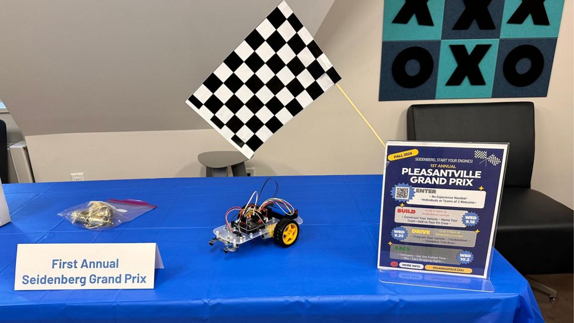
Q1. I'm curious how wide the teal panel at <465, 84> is. (Unit: m) Round it. Leave out the unit.
A1. 0.3

Q2. Give me a length estimate for the chair backrest at <481, 130>. (Unit: m) Round it. Leave out the unit.
A2. 0.6

Q3. Does the event flyer fit in 0.6 m of space side to side? Write 1 for yes and 0 for no.
A3. 1

Q4. For the log: distance between the chair backrest at <481, 130> and the clear plastic bag at <105, 212> (m)? Round it. Leave out the unit.
A4. 1.5

